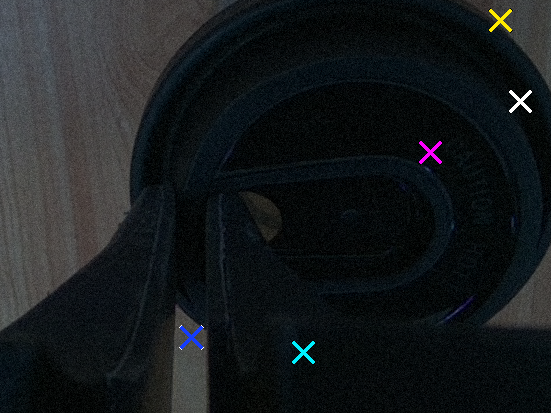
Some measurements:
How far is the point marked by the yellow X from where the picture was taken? 254mm
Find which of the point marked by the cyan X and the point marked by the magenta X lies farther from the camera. the point marked by the magenta X
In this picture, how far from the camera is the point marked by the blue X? 308mm
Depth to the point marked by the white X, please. 154mm
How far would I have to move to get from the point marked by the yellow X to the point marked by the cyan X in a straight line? 241mm
